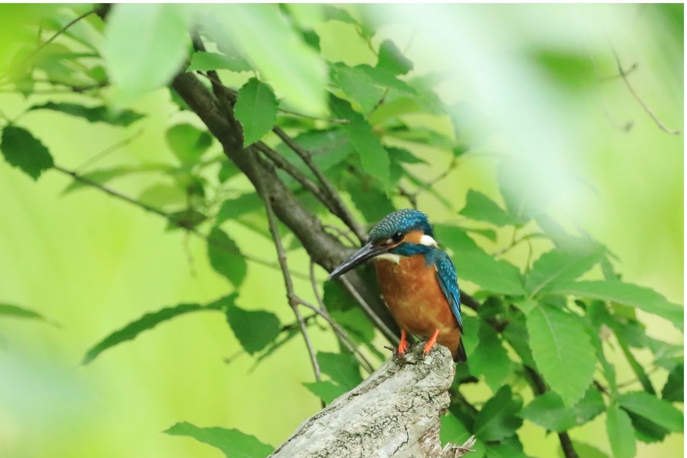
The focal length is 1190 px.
What is the true 3D distance from the kingfisher @ [415, 280] to the blurred leaf @ [151, 323]?
(A) 25.8 cm
(B) 50.5 cm
(A) 25.8 cm
What is the true 3D distance from the spot at pixel [220, 112] to the spot at pixel [28, 417]?
(A) 57.1 cm
(B) 29.4 cm
(A) 57.1 cm
What is the true 3D distance from the spot at pixel [507, 447] to the spot at pixel [433, 278]?
(A) 45.6 cm
(B) 23.1 cm
(C) 32.5 cm
(D) 16.4 cm
(D) 16.4 cm
Distance of the spot at pixel [507, 447] from the lens?
(A) 309.5 cm
(B) 180.7 cm
(C) 105.5 cm
(D) 61.6 cm
(C) 105.5 cm
For this image, is the blurred leaf @ [151, 323] less than 290 cm away from the camera?
(A) Yes
(B) No
(A) Yes
What is the depth value of the kingfisher?
(A) 165.8 cm
(B) 107.8 cm
(C) 45.5 cm
(D) 70.0 cm
(B) 107.8 cm
Distance of the spot at pixel [433, 278] from the lens?
(A) 232.1 cm
(B) 107.8 cm
(B) 107.8 cm
Determine whether the spot at pixel [28, 417] or the spot at pixel [220, 112] is closer to the camera.
(A) the spot at pixel [220, 112]
(B) the spot at pixel [28, 417]
(B) the spot at pixel [28, 417]
